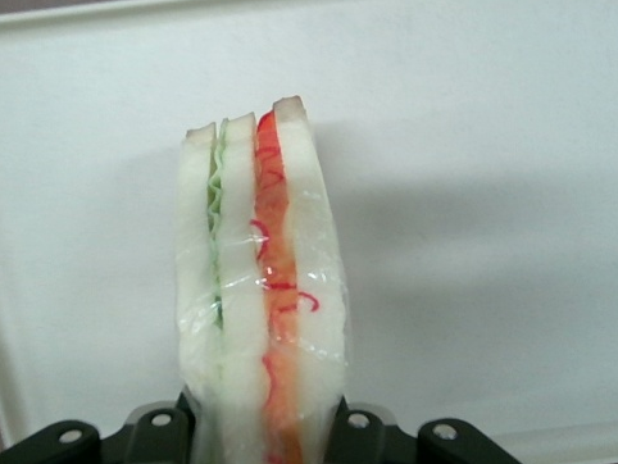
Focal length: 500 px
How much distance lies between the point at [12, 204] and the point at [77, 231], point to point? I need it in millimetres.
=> approx. 34 millimeters
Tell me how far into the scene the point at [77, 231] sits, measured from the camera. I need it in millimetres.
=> approx. 251 millimeters
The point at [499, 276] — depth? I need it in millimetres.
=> approx. 262 millimeters
